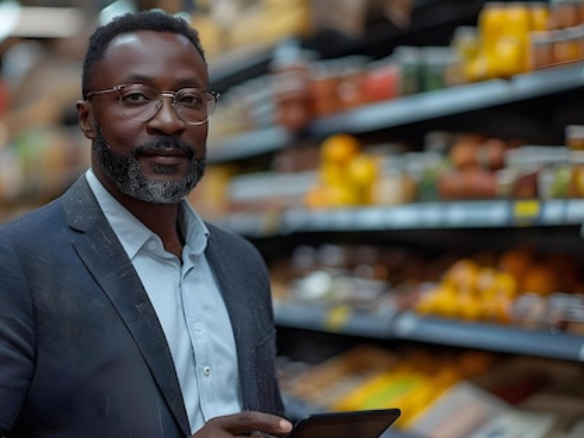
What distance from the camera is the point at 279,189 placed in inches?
200

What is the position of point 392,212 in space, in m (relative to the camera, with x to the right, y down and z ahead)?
(0.36, -0.02, 4.10)

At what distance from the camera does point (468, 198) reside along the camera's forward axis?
3719 mm

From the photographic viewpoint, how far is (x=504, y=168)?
3707 millimetres

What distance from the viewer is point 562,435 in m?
3.31

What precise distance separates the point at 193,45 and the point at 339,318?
7.95 ft

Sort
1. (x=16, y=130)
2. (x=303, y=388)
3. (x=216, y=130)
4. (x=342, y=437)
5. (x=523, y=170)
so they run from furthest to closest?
(x=16, y=130) > (x=216, y=130) > (x=303, y=388) > (x=523, y=170) > (x=342, y=437)

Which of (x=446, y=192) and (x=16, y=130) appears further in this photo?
(x=16, y=130)

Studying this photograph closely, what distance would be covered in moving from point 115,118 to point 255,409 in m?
0.58

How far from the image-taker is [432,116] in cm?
400

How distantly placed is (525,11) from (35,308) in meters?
2.16

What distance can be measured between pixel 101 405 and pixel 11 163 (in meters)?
7.74

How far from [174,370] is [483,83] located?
198cm

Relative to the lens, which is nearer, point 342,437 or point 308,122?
point 342,437

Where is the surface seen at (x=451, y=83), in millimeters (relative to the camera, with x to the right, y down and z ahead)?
(536, -456, 3872)

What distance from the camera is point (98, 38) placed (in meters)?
2.10

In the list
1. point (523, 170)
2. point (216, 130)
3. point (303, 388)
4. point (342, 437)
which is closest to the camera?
point (342, 437)

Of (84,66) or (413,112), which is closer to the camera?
(84,66)

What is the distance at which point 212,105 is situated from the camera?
2.17 meters

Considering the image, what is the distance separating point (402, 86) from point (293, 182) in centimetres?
98

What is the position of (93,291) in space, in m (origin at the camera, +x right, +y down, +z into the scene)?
(-0.34, 0.12, 1.95)

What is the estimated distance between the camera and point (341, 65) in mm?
4848

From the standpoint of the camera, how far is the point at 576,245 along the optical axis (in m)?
4.09
